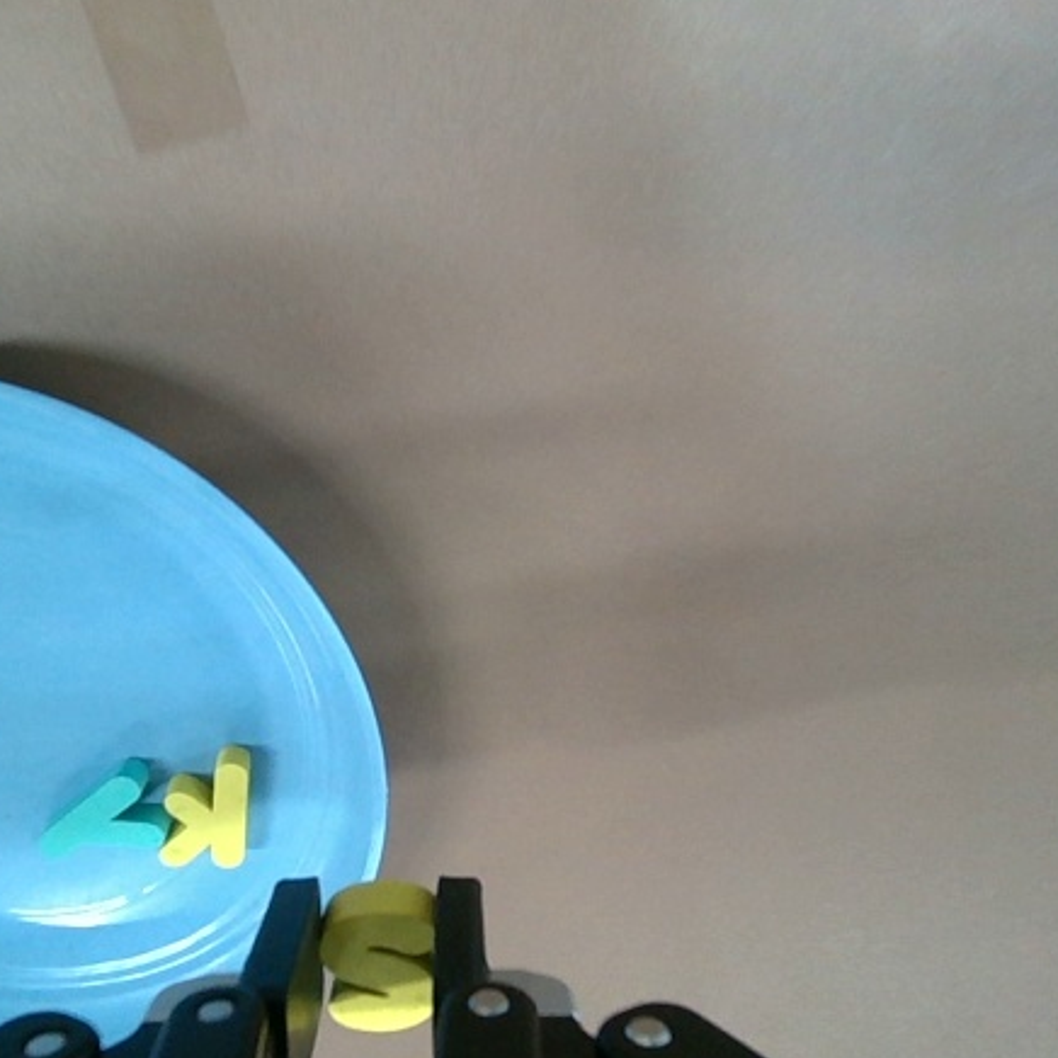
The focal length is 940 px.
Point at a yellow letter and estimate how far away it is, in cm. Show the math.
Pixel: (377, 930)
Edges: (377, 882), (377, 1032)
Apparent span = 1032 − 882 = 150 px
True span ≈ 2.4 cm
Distance from the camera = focal length × true span ÷ apparent span = 940 × 2.4 ÷ 150 = 15.0 cm
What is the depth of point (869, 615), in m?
0.230
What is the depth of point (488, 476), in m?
0.214
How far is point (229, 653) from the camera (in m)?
0.225
